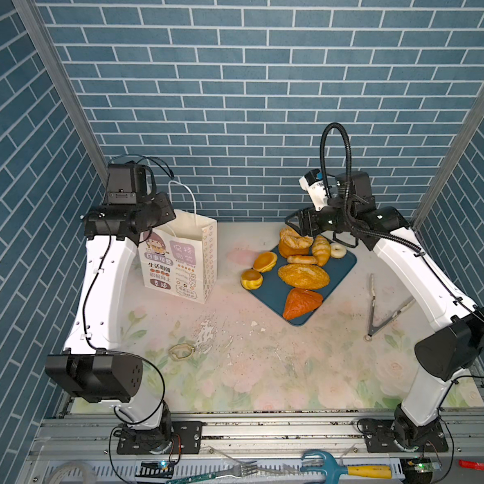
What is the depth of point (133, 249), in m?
0.501
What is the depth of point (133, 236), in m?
0.508
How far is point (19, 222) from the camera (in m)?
0.709
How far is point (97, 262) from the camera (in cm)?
46.2
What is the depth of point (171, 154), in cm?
104.7
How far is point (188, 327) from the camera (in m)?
0.949
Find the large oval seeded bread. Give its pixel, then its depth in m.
(291, 275), 1.019 m
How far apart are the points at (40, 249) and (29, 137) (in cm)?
27.8
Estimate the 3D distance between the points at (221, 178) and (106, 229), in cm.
69.5
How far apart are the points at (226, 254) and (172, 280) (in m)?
0.271
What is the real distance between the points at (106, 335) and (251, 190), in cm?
83.5
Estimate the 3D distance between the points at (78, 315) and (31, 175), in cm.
52.5
